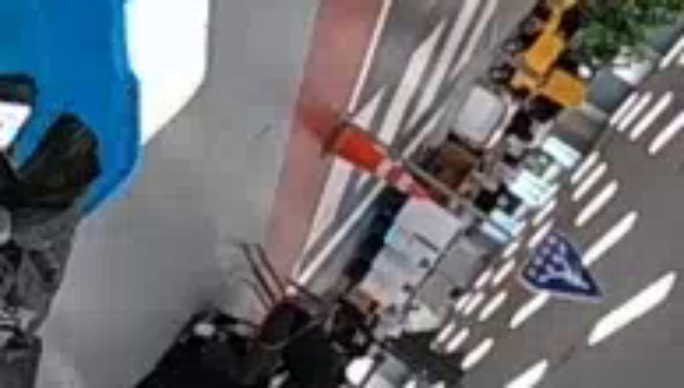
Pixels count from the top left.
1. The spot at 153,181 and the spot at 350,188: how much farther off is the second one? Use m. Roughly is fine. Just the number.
3.6
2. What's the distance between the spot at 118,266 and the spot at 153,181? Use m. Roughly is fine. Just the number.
0.5
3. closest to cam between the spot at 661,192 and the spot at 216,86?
spot at 216,86
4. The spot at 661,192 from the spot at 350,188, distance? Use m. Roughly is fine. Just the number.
2.8
